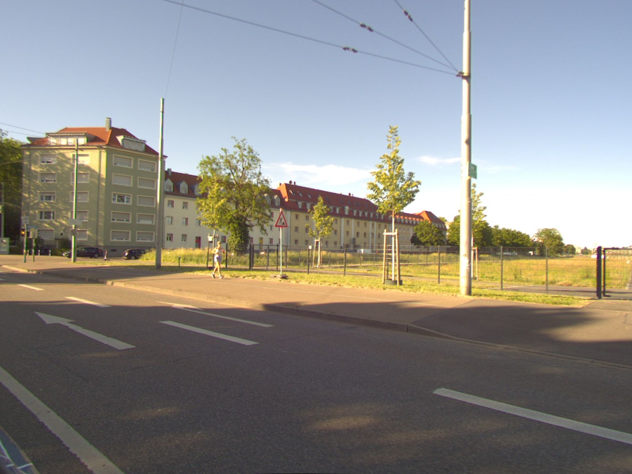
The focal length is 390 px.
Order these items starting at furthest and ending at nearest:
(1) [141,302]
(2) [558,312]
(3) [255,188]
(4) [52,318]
1. (3) [255,188]
2. (1) [141,302]
3. (2) [558,312]
4. (4) [52,318]

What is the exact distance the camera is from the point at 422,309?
33.6ft

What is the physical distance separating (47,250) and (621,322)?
69.8m

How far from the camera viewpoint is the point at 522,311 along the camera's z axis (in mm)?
9938

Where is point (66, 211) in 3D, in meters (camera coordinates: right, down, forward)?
(-38.93, -3.83, 60.49)

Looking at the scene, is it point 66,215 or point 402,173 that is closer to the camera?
point 402,173

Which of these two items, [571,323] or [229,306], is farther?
[229,306]

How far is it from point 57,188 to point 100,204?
783 cm

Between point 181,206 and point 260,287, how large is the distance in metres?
59.2

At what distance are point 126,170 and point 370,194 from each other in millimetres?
58154

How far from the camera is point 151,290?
50.4 ft

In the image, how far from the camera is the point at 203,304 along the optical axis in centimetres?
1244

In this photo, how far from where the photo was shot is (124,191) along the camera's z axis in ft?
205

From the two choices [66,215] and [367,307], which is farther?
[66,215]

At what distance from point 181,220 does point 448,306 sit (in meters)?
66.0

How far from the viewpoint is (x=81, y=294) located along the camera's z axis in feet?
49.3

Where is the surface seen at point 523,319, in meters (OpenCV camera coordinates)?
(4.62, 1.79, 8.92)

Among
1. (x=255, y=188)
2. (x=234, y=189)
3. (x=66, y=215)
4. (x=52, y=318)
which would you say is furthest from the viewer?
(x=66, y=215)

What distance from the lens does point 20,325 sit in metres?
8.11

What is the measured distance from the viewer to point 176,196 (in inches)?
2772

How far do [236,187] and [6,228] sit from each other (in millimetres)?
43100

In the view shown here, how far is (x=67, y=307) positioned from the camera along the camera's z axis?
11.1 m

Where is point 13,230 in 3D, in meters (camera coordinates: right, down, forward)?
(-51.38, -1.12, 65.54)
